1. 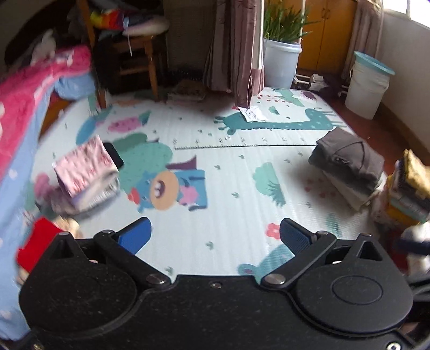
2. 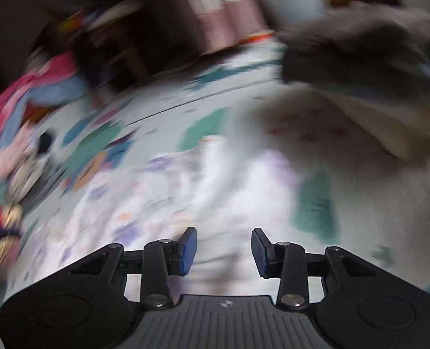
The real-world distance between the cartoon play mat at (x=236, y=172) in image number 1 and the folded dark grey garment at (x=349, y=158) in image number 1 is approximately 420 mm.
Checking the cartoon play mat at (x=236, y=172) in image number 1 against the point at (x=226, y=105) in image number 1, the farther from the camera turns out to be the point at (x=226, y=105) in image number 1.
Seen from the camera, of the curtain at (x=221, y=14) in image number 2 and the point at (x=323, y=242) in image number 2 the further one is the curtain at (x=221, y=14) in image number 2.
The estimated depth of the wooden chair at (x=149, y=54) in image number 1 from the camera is 931 mm.
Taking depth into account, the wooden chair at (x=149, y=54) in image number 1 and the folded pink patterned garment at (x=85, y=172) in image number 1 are 820 mm apart.
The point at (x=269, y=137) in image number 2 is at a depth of 377 mm.
